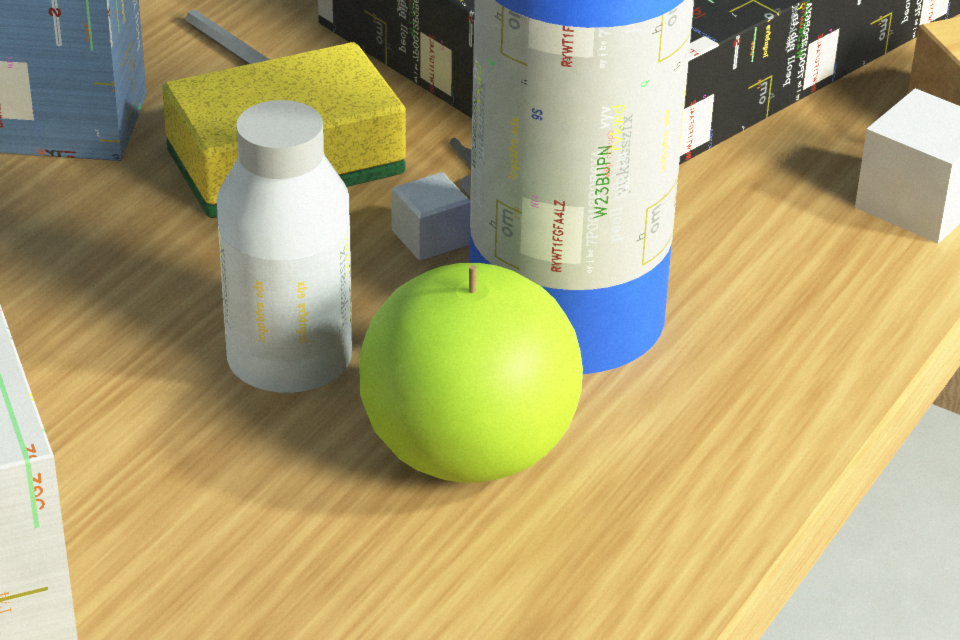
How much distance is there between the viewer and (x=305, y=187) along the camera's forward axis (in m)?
0.792

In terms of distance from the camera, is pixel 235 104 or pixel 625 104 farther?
pixel 235 104

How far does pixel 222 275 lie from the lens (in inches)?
32.43

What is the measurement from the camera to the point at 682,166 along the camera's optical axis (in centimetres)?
95.7

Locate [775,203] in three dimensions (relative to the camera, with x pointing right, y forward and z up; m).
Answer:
(0.122, 0.938, 0.048)

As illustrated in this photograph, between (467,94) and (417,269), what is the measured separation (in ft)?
0.367

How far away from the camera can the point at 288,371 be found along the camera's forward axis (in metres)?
0.831

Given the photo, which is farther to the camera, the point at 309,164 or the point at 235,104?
the point at 235,104

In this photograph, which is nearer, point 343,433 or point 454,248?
point 343,433

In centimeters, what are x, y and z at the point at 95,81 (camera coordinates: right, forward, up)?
(-15.7, 92.8, 9.7)

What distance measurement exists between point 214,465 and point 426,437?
0.288 ft

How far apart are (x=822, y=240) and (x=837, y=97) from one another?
10.8 centimetres

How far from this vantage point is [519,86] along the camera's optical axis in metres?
0.778

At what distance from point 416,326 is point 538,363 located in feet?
0.140

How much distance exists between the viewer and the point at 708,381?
33.35 inches

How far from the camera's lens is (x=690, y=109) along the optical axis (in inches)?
37.10

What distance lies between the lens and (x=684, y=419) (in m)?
0.830

